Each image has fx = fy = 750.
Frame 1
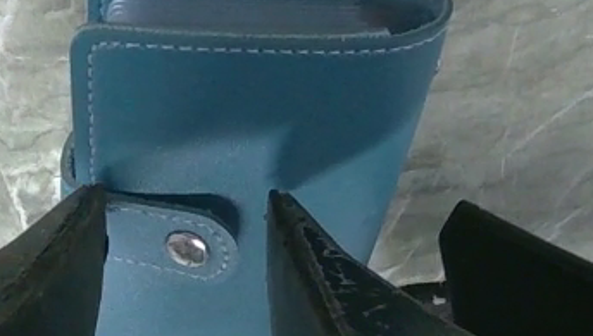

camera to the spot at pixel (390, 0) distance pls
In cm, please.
roughly 15.2 centimetres
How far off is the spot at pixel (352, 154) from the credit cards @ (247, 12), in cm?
roughly 3.6 centimetres
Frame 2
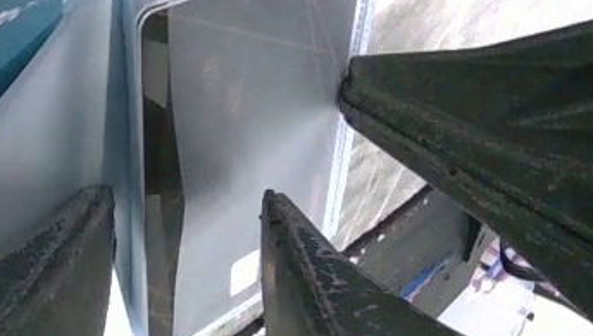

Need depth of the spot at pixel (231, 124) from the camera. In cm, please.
roughly 14.6 centimetres
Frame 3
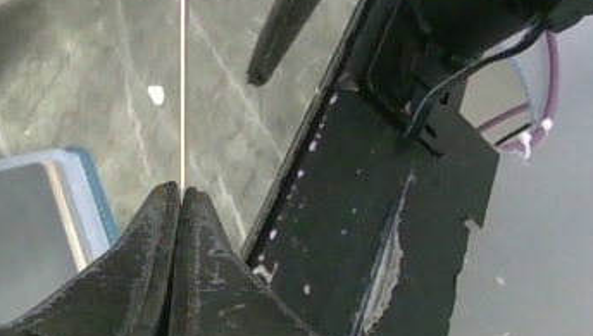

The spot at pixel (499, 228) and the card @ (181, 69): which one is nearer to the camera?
the card @ (181, 69)
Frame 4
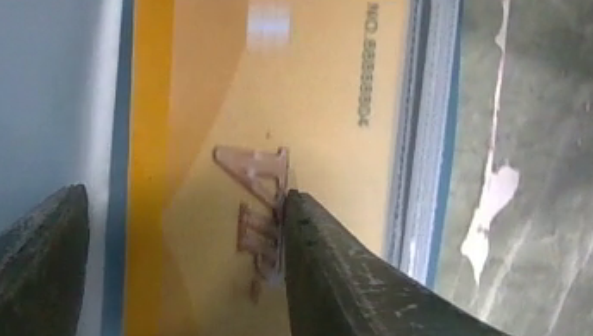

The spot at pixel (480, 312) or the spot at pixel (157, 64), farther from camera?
the spot at pixel (480, 312)
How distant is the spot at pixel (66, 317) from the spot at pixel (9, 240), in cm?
roughly 2.3 centimetres
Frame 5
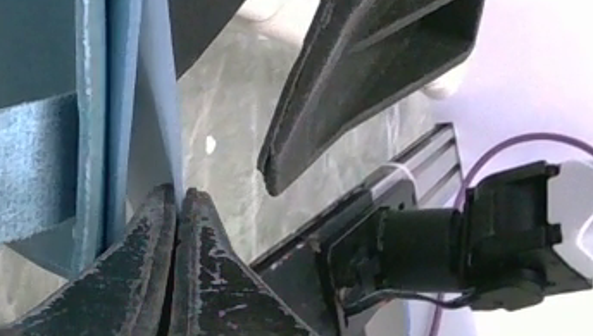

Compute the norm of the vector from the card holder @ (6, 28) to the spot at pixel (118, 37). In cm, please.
roughly 2.9 centimetres
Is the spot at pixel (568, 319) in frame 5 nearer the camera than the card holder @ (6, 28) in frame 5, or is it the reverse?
the card holder @ (6, 28) in frame 5
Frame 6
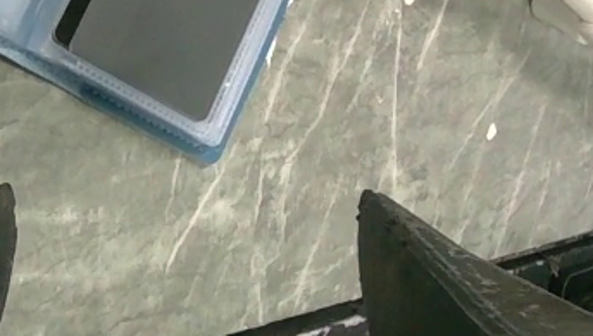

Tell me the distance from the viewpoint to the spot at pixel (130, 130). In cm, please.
roughly 23.2 centimetres
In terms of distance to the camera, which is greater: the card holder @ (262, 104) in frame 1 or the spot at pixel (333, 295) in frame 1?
the card holder @ (262, 104) in frame 1
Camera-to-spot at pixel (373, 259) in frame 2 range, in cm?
roughly 32.7 centimetres
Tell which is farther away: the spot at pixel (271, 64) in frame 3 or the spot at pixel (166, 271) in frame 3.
the spot at pixel (271, 64) in frame 3
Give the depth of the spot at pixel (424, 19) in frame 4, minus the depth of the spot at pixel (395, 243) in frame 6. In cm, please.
3.5 centimetres
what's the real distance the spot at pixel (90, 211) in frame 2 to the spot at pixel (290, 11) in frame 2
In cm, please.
roughly 5.3 centimetres
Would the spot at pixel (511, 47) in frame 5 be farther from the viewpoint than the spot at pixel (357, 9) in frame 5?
yep
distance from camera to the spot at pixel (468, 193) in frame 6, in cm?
roughly 39.8 centimetres
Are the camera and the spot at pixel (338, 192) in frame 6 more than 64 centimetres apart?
nope
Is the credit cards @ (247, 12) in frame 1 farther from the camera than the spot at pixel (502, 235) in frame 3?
nope
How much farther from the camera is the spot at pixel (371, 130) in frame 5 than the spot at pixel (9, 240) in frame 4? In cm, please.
51.9 centimetres
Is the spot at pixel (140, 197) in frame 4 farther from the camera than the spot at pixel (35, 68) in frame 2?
yep
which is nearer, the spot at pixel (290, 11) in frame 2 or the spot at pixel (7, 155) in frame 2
the spot at pixel (7, 155) in frame 2
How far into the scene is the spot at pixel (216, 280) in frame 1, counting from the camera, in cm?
roughly 16.7 centimetres
